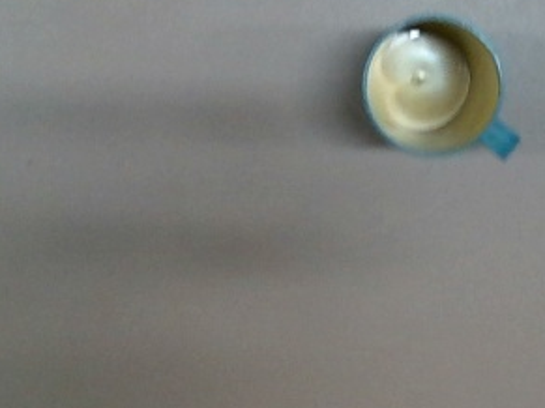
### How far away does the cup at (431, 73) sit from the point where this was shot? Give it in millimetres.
approximately 507 millimetres

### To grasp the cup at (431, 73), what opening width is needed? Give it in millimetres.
approximately 94 millimetres

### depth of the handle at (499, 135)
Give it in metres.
approximately 0.494 metres

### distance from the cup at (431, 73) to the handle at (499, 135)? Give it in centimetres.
approximately 6.4 centimetres

